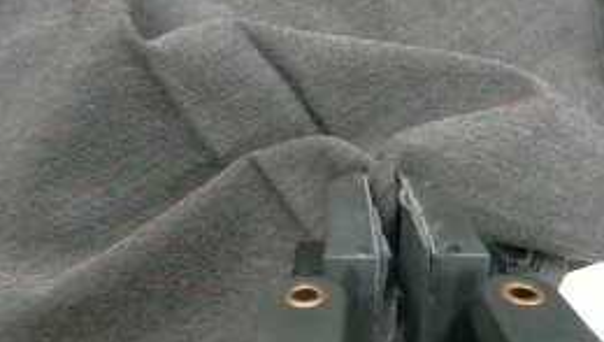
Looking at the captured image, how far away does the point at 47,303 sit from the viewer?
11.0 cm

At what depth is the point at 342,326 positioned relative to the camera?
65 millimetres

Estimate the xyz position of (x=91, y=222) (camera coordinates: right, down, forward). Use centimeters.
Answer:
(-5.3, 1.3, 13.1)

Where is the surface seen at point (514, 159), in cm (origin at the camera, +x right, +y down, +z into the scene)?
(5.6, -0.3, 12.9)

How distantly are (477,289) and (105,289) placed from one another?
0.081 metres

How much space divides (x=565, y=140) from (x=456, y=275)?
80mm

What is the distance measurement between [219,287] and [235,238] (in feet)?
0.042

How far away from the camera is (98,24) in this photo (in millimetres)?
140

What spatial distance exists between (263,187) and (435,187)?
0.046 meters

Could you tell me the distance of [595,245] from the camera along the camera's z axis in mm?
131

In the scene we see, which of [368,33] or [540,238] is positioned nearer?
[540,238]

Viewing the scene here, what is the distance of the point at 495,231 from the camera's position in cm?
12.5

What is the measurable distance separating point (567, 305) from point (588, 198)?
0.078 meters

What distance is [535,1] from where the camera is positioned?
0.626 ft

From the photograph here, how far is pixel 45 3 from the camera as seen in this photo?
0.526 ft

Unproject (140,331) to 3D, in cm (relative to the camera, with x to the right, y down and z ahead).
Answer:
(-3.8, 3.8, 12.2)

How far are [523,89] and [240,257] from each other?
10.0 centimetres

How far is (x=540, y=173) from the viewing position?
12.9 cm

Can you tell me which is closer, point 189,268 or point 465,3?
point 189,268

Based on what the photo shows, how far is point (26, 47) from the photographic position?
0.494 feet
